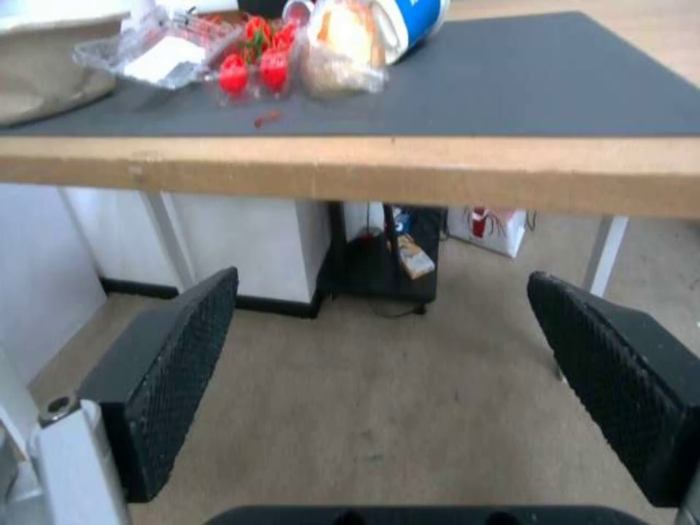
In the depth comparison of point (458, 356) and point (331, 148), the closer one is point (331, 148).
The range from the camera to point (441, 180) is twenty-one centimetres.
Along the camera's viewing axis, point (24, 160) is thirty-one centimetres out.
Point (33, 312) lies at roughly one hundred fourteen centimetres from the camera.
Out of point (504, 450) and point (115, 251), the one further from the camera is point (115, 251).
